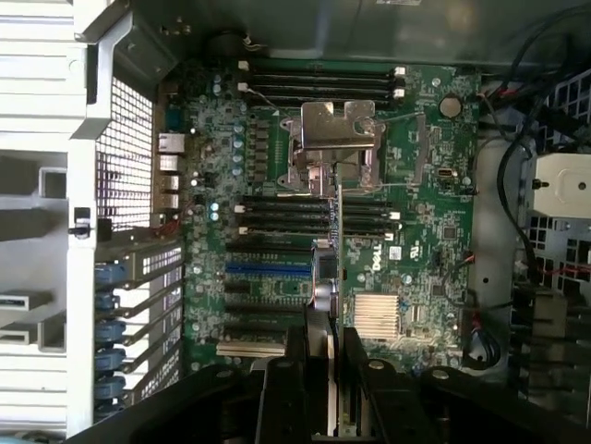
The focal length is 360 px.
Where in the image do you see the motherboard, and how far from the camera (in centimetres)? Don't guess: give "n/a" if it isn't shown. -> (425,232), 35.7 centimeters
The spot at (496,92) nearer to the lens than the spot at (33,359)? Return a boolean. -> True
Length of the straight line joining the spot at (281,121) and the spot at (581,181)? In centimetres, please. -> 25.3
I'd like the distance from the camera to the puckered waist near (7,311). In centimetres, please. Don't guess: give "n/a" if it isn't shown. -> n/a
